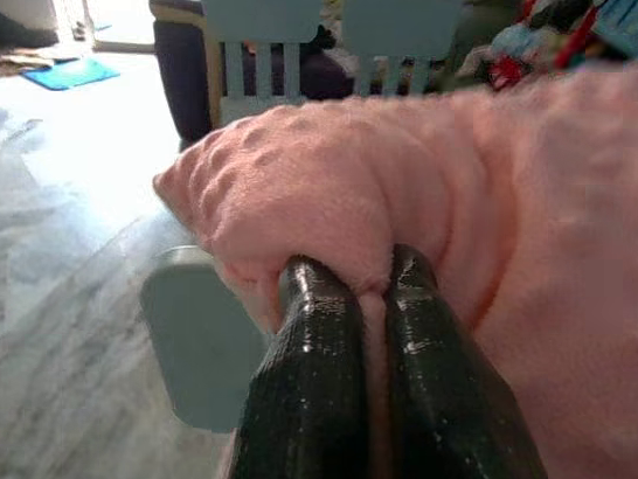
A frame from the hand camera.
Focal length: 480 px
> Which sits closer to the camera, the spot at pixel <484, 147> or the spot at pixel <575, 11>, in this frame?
The spot at pixel <484, 147>
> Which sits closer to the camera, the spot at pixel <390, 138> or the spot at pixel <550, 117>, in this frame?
The spot at pixel <390, 138>
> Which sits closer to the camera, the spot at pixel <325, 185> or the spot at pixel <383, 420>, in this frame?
The spot at pixel <383, 420>
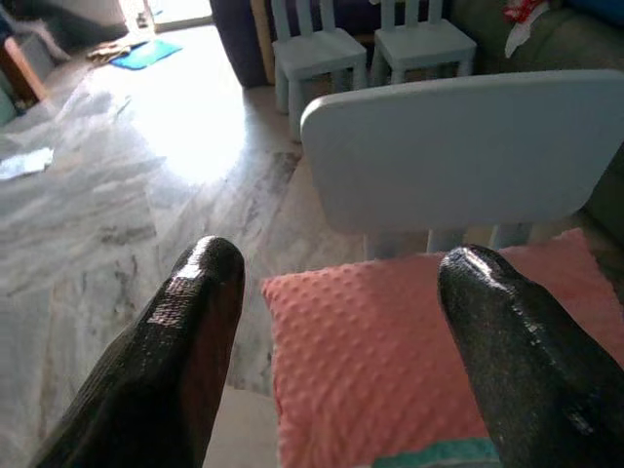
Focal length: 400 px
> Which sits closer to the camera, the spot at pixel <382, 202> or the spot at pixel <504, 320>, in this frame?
The spot at pixel <504, 320>
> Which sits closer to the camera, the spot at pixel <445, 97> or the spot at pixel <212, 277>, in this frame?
The spot at pixel <212, 277>
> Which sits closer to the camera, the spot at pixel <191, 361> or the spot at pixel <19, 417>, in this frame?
The spot at pixel <191, 361>
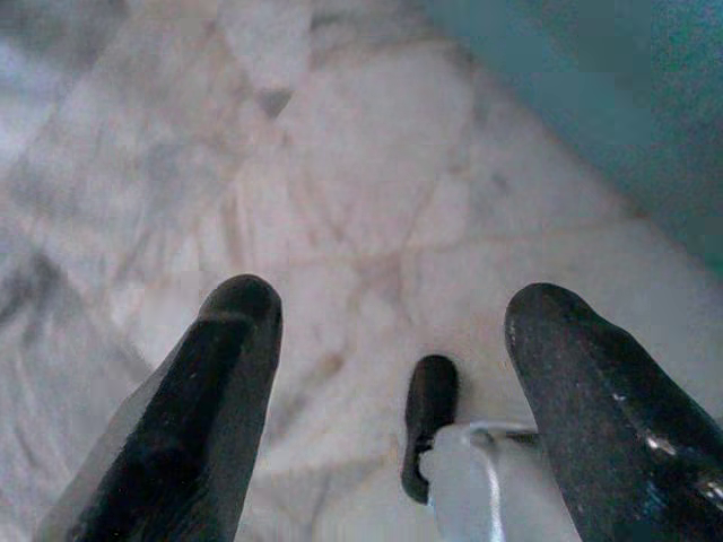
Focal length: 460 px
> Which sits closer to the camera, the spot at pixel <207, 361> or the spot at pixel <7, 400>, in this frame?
The spot at pixel <207, 361>
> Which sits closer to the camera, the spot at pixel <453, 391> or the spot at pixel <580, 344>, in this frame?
The spot at pixel <580, 344>
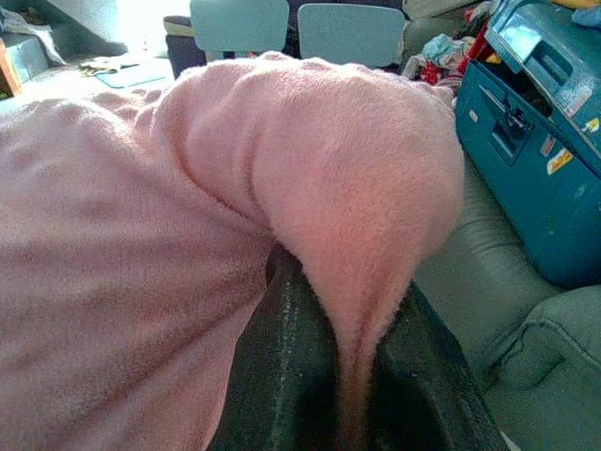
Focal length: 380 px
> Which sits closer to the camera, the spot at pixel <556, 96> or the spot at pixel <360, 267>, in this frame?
The spot at pixel <360, 267>
